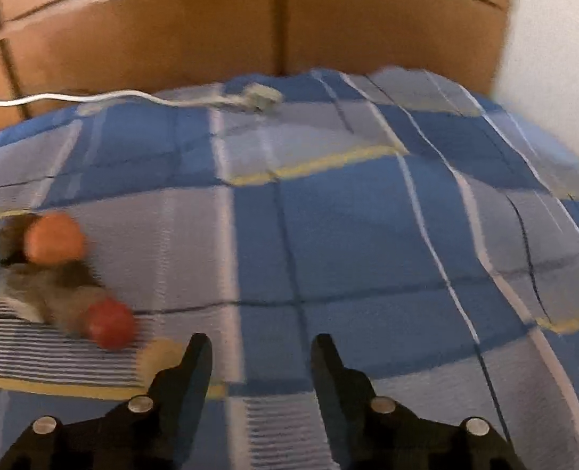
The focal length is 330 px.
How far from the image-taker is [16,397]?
0.112 m

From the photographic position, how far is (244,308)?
0.166m

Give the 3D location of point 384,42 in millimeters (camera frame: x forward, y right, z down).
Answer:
(395, 140, -274)

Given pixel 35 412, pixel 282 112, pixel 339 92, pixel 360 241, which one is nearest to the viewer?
pixel 35 412

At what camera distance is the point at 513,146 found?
32.0 cm

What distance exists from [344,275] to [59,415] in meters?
0.173

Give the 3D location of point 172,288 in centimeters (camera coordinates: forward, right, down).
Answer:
(17.3, -6.5, 3.0)

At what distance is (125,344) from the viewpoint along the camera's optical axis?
0.140 m

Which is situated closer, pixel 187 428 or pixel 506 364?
pixel 187 428

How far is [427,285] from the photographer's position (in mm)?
183

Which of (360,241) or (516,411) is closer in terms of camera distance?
(516,411)

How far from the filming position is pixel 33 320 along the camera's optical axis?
13.9cm

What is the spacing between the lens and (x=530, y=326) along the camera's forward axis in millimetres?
150

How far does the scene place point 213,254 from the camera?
0.191 m

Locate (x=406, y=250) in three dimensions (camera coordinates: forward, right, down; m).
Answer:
(0.201, 0.075, 0.010)

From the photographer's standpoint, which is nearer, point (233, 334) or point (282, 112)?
point (233, 334)

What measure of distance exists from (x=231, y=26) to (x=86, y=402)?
0.418 meters

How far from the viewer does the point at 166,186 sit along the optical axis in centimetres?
23.7

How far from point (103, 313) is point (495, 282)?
0.230 metres

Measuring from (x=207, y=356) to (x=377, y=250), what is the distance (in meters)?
0.130

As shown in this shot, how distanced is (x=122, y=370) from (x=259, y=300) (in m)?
0.080

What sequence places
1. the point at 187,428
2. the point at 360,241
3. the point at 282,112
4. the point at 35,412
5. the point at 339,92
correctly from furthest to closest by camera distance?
the point at 339,92 → the point at 282,112 → the point at 360,241 → the point at 35,412 → the point at 187,428

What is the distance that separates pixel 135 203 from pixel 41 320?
4.44 inches
